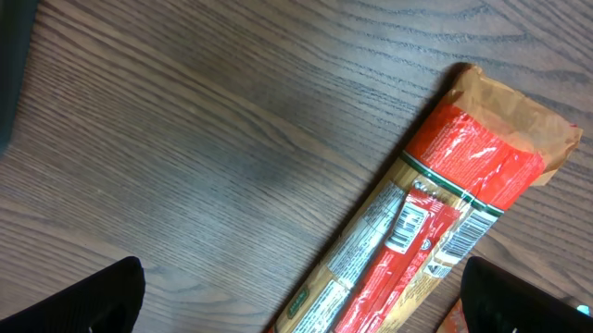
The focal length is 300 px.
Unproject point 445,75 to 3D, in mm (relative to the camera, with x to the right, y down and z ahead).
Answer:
(98, -62, 200)

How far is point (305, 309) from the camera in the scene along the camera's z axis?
235mm

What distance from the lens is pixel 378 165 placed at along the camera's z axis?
8.72 inches

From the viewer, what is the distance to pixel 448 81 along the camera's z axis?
201 mm

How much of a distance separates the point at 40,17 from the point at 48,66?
3.0 cm

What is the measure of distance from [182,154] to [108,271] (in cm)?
15.0

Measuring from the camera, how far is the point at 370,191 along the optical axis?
22.9 centimetres

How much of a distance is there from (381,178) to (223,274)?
15.4 cm

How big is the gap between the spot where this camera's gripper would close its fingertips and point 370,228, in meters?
0.122

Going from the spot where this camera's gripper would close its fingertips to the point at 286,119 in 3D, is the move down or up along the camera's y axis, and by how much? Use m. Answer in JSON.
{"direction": "up", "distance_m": 0.068}

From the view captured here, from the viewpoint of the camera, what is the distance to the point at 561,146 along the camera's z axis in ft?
0.625

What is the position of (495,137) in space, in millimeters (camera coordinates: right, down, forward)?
(118, -19, 179)

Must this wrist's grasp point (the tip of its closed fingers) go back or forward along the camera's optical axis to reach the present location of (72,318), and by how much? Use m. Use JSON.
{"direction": "back", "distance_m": 0.031}

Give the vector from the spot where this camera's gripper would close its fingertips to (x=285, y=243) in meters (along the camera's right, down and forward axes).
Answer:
(-0.010, 0.028, 0.151)

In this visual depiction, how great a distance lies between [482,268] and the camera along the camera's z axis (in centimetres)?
8.2

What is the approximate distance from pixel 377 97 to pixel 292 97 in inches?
2.29

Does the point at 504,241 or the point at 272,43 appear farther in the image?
the point at 504,241

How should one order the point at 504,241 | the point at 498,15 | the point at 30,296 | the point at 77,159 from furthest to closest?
the point at 30,296
the point at 504,241
the point at 77,159
the point at 498,15

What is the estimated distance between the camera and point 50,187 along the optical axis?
230mm

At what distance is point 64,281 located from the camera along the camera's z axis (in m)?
0.262

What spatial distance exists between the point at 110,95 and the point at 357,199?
0.627 feet

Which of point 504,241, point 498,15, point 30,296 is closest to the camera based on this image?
point 498,15

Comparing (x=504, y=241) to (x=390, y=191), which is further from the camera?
(x=504, y=241)

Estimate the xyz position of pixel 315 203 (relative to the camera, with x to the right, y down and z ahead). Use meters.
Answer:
(0.013, 0.027, 0.233)

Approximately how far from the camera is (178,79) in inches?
7.93

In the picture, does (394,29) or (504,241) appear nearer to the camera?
(394,29)

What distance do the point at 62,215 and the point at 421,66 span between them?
29.3cm
